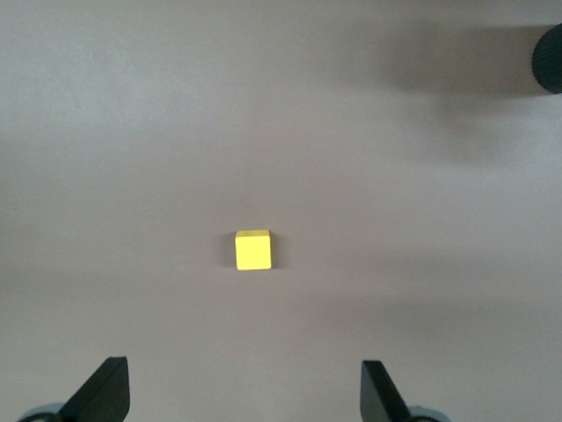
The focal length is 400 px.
depth of the spot at pixel (11, 357) It's roughly 0.644 m from the lens.
What is the distance between the camera and the spot at pixel (518, 348)? Depth: 0.652 m.
Q: distance between the spot at pixel (518, 348) and the spot at pixel (315, 347)? Best guess: 0.338 m.
Any idea how far the spot at pixel (234, 366) is from the spot at pixel (11, 357)? Best guess: 0.376 m.
Depth estimate for the spot at pixel (68, 212), please. It's about 0.608 m away.
